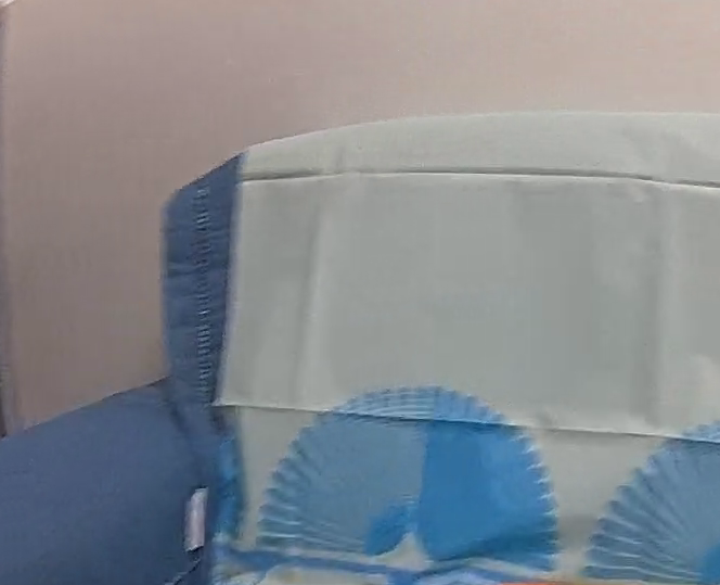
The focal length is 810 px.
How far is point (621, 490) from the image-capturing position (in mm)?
638

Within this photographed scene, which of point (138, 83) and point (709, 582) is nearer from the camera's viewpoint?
point (709, 582)

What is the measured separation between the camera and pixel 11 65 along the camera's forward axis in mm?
1097

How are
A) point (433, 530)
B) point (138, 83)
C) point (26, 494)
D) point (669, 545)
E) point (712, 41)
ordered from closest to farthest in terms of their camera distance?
point (26, 494), point (669, 545), point (433, 530), point (712, 41), point (138, 83)

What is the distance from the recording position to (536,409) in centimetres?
67.6

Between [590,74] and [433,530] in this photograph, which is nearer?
[433,530]

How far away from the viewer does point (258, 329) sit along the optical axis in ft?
2.525

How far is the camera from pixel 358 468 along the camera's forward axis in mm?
717

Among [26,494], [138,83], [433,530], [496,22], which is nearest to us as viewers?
[26,494]

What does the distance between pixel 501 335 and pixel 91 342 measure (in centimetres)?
62.4

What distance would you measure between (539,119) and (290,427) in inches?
14.22

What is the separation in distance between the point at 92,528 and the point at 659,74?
0.698 metres

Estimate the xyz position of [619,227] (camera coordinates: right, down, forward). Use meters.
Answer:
(0.220, -0.060, 0.672)

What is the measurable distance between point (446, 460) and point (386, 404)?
7.3 cm

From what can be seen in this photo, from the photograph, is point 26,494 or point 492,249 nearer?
point 26,494

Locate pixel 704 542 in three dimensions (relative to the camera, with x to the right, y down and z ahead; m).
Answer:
(0.288, 0.207, 0.614)

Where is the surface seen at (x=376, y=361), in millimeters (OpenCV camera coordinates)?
(15, 62, 723)

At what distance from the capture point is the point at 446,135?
74.7 cm

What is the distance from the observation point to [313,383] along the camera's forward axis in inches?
28.97

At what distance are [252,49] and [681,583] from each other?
0.765m

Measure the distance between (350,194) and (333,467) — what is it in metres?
0.251

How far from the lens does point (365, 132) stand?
2.554ft

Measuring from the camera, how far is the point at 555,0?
0.837m
